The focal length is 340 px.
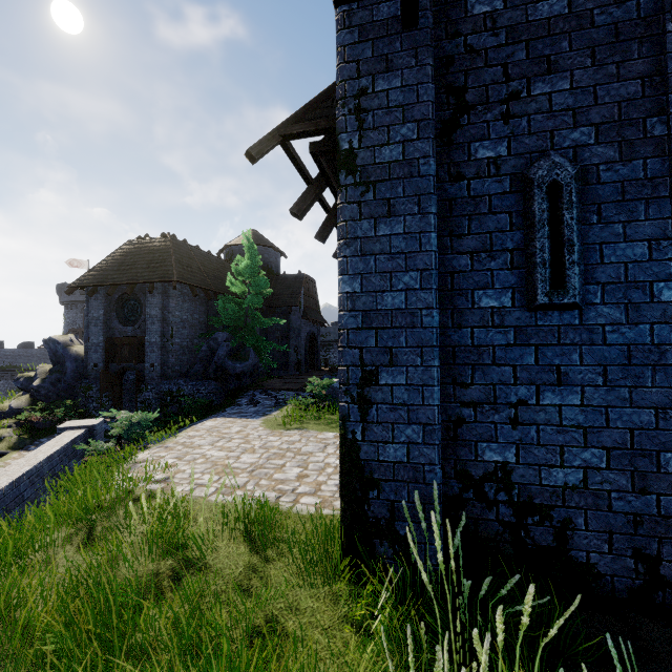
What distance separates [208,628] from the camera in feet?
9.10

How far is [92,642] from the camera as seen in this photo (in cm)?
253

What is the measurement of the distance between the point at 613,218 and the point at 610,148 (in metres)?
0.66

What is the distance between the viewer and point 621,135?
3.10 m

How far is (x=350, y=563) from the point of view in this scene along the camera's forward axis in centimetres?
335

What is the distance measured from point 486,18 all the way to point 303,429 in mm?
8802

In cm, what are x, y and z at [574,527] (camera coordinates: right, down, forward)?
(220, 176, 309)

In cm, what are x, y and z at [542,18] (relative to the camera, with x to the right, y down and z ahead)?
(202, -311, 329)

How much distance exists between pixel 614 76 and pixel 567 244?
1.64 meters

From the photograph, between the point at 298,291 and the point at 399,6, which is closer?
the point at 399,6

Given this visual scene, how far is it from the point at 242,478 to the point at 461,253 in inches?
204

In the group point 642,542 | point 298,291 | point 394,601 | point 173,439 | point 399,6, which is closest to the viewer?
point 394,601

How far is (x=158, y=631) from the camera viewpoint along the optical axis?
2.61m

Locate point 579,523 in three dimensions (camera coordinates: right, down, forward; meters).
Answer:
(2.23, 1.72, 3.08)

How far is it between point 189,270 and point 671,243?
20571 mm

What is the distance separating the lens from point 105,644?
8.18 ft

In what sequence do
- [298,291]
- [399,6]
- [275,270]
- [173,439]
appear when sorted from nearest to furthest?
1. [399,6]
2. [173,439]
3. [298,291]
4. [275,270]

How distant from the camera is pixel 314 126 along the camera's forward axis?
381 cm

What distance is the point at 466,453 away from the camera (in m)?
3.32

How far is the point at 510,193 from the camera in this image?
10.8 feet

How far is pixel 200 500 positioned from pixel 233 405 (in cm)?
1004

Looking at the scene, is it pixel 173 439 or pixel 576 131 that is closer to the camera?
pixel 576 131

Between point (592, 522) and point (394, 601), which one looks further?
point (592, 522)
